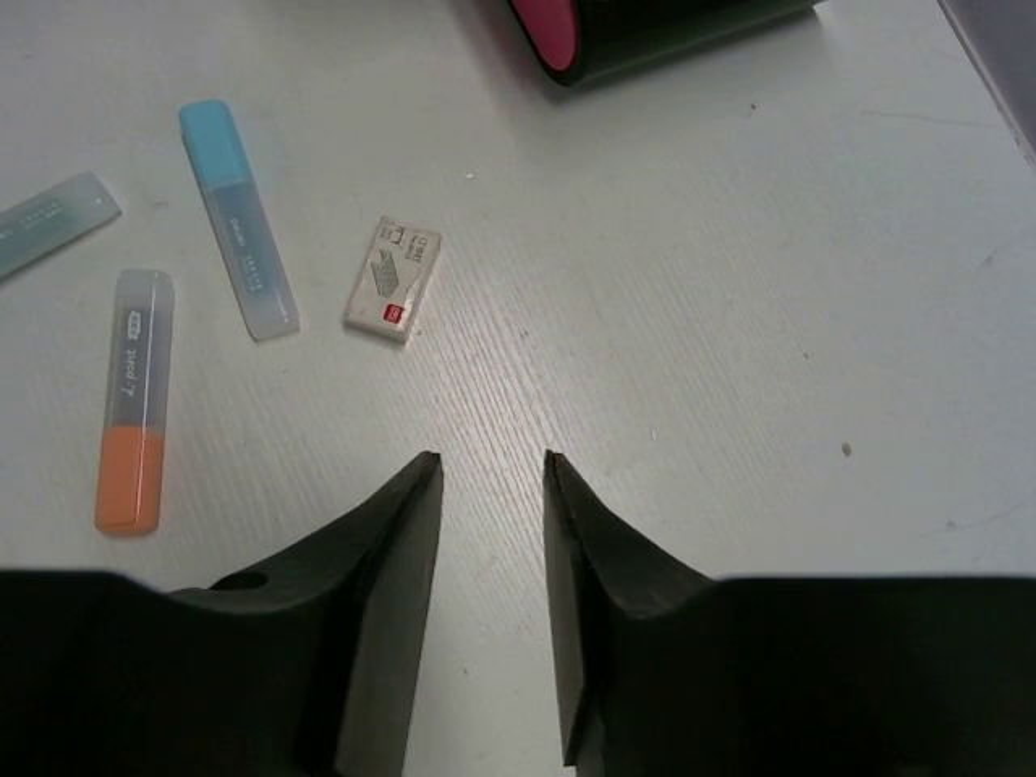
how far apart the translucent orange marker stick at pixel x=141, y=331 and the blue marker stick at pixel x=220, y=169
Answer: 3.3 inches
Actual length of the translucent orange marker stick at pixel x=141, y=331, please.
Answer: 4.6 inches
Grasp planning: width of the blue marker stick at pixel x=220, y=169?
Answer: 0.9 inches
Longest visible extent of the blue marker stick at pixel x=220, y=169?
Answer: 4.7 inches
